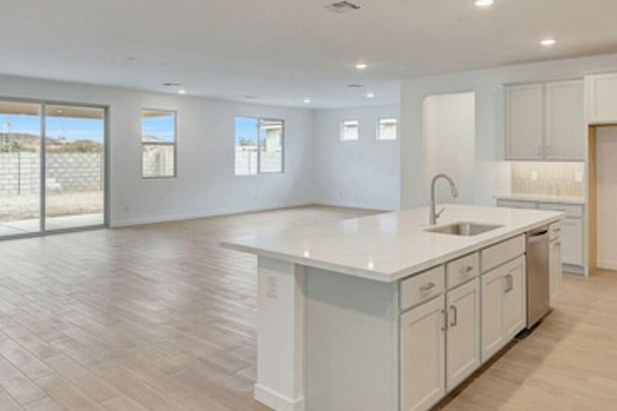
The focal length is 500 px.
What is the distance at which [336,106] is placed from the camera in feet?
39.8

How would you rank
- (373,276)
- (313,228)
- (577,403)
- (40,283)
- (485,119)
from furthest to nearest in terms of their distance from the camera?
1. (485,119)
2. (40,283)
3. (313,228)
4. (577,403)
5. (373,276)

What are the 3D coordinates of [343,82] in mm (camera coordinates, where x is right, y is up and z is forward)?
(586, 2044, 8123)

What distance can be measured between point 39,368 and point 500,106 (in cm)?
581

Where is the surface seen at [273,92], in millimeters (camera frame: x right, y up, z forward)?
(-675, 2204, 9569)

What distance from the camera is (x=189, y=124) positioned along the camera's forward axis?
10.5m

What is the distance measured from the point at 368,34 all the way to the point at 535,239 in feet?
8.12

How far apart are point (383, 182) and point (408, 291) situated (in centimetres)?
956

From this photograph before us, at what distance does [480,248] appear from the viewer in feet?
9.80

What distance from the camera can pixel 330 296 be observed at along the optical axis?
2625mm

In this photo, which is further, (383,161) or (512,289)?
(383,161)

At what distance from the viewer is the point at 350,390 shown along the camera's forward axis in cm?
260

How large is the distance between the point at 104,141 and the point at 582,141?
780 centimetres

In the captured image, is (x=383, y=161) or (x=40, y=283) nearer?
(x=40, y=283)

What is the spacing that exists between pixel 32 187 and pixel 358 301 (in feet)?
24.9

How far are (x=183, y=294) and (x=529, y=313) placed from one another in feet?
10.4

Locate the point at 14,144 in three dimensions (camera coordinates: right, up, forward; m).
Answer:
(-4.74, 1.00, 8.12)

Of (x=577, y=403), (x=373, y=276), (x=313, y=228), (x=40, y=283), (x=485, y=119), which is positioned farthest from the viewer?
(x=485, y=119)

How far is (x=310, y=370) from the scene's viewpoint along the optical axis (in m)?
2.77

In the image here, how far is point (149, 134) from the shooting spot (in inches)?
392

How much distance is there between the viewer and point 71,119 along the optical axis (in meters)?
8.72

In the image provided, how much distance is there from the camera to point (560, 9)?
12.8ft

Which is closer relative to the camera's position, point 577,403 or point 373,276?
point 373,276
